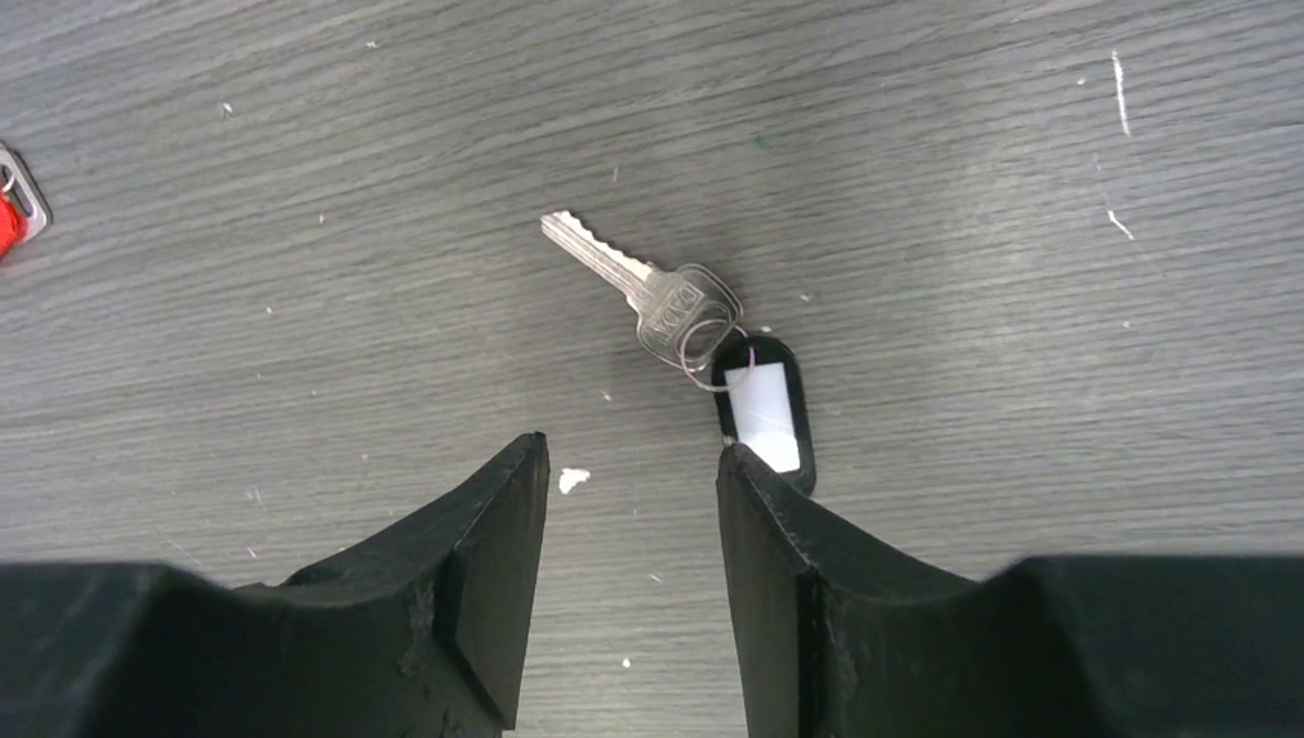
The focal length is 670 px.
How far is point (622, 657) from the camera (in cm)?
20.1
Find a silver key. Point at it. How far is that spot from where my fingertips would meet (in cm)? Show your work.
Where the fingertips would meet: pixel (630, 458), depth ≈ 14.9 cm
Silver key: pixel (681, 299), depth ≈ 16.2 cm
Forward = object depth − fingertip depth = 16.2 − 14.9 = 1.3 cm
Right of the fingertips ≈ 1.2 cm
Down from the fingertips ≈ -3.7 cm
Distance = √(forward² + right² + down²) = √(1.3² + 1.2² + (-3.7)²) = 4.1 cm
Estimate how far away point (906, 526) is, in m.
0.171
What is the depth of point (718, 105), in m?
0.147
